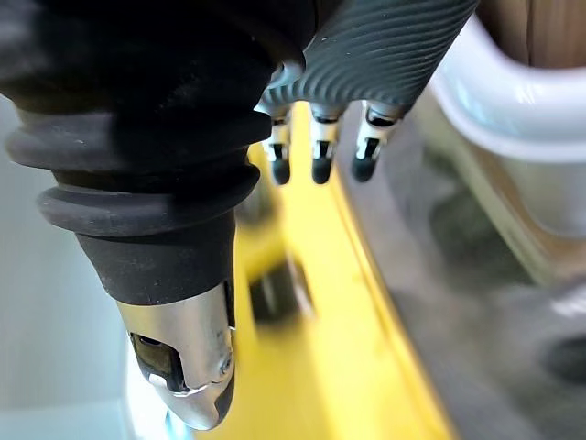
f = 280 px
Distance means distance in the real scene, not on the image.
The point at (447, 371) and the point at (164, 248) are 57.0 centimeters apart.
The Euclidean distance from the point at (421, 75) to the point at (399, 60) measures 1.1 centimeters.
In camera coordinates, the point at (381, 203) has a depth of 64.9 centimeters.
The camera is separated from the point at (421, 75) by 8.0 centimeters.
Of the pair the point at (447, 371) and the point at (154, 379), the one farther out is the point at (447, 371).
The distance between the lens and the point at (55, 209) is 5.6 centimeters.
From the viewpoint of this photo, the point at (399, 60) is 7.4 centimeters away.
